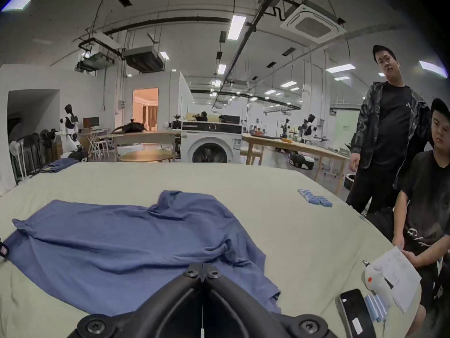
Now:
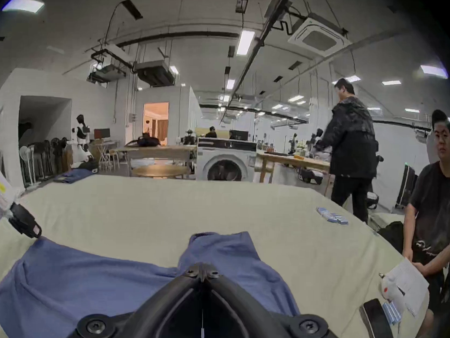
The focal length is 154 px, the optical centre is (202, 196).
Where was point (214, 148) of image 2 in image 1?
[198, 131]
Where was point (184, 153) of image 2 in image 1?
[170, 137]
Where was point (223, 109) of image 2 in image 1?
[215, 95]
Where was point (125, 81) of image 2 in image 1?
[113, 68]
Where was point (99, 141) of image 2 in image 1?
[88, 130]
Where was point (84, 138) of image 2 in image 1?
[72, 127]
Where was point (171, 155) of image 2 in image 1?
[156, 140]
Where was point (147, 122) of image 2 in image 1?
[137, 108]
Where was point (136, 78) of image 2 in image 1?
[125, 65]
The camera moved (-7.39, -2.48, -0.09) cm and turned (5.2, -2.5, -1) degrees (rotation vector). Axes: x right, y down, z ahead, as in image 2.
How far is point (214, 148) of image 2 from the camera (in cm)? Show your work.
In image 1: (198, 131)
Lens distortion: small
Without the rotation = (198, 131) rotated by (-5.2, 2.5, 1) degrees = (206, 147)
Shift in x = 206 − 214 = -8 px, too small to triangulate
Depth by eye ≈ 140.6 cm
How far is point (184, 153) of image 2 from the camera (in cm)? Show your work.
In image 1: (170, 137)
Lens distortion: small
Without the rotation = (170, 137) rotated by (-5.2, 2.5, 1) degrees = (179, 152)
Shift in x = 179 − 184 = -5 px, too small to triangulate
Depth by eye ≈ 161.8 cm
